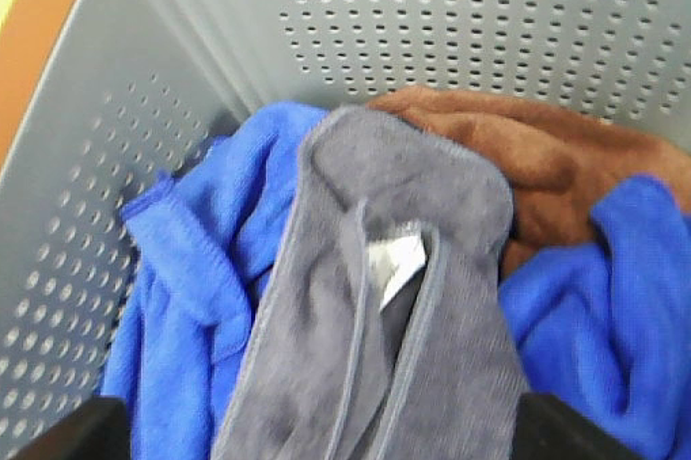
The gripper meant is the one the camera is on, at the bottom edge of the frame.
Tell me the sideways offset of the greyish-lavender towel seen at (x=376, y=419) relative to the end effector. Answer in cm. Looks like 2.0 centimeters to the right.
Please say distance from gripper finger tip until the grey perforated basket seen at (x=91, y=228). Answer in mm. The gap is 170 millimeters.
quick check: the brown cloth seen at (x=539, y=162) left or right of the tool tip right
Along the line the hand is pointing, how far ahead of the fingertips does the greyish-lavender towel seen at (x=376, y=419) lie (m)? Around 0.087 meters to go.
